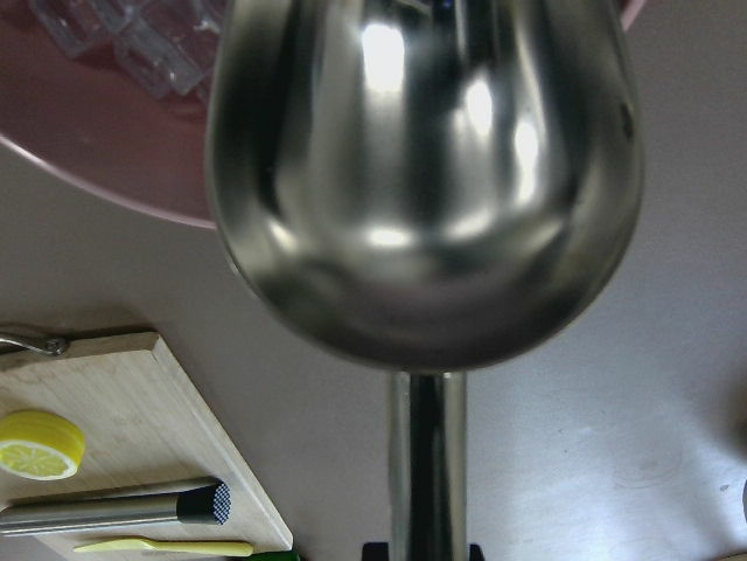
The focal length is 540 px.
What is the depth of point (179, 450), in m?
0.418
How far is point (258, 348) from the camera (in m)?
0.362
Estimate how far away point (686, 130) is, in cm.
25.7
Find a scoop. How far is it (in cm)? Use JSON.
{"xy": [424, 164], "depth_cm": 12.2}
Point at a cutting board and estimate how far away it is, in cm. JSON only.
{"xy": [123, 388], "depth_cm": 36.2}
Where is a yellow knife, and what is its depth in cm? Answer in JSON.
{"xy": [123, 544], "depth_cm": 52.5}
